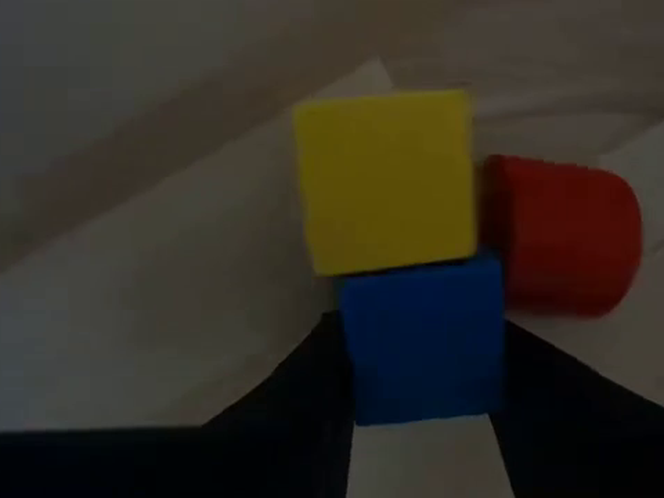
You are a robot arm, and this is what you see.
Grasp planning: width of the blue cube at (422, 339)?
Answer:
My estimate is 2.9 cm.
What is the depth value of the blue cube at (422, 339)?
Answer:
Depth: 8.1 cm.
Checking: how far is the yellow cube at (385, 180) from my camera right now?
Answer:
Somewhere near 7.5 cm.
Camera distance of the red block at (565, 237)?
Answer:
8.8 cm from the camera.
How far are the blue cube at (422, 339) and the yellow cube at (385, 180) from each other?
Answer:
Approximately 2.9 cm.
